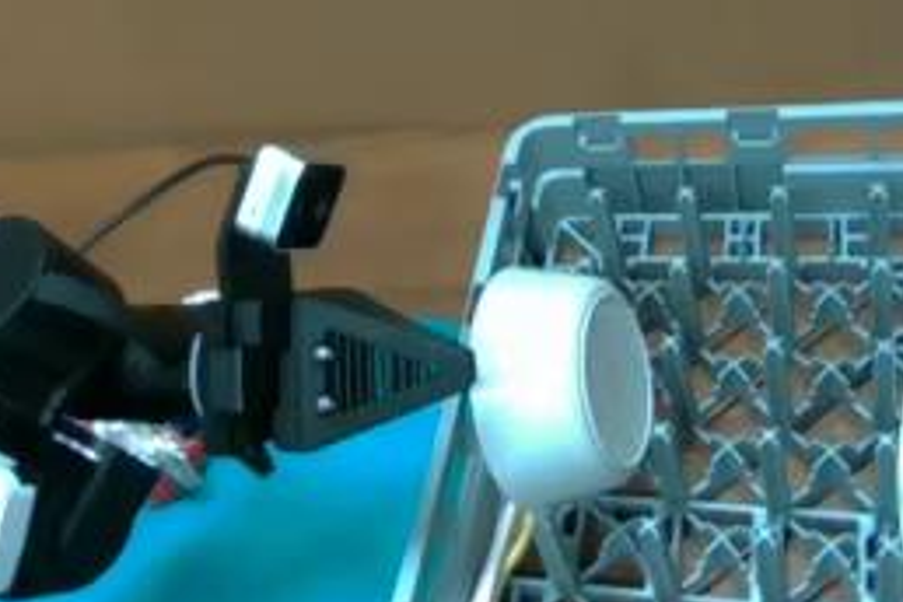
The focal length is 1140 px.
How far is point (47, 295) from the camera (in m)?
0.467
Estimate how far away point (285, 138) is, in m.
0.960
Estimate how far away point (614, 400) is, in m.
0.528
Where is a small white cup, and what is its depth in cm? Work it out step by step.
Pixel: (565, 390)
Edges: (561, 274), (561, 498)
Size in the image = 498 - 274 = 224 px
Physical size ~ 10.2 cm
Depth = focal length * physical size / size in the image = 1140 * 10.2 / 224 = 51.9 cm
